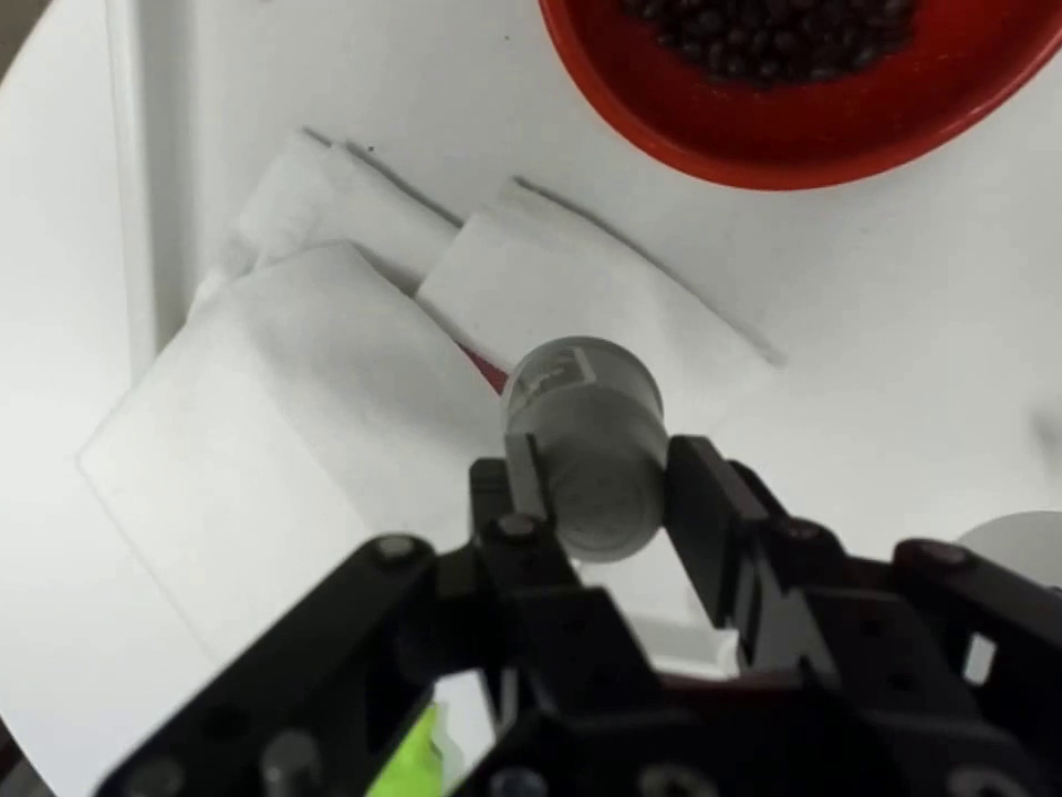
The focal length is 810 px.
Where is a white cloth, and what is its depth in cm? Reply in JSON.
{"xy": [538, 280], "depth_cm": 32.7}
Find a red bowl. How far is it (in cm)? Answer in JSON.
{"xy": [803, 136], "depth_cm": 26.9}
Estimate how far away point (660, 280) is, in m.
0.33
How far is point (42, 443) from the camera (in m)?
0.43
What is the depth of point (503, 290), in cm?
32.9
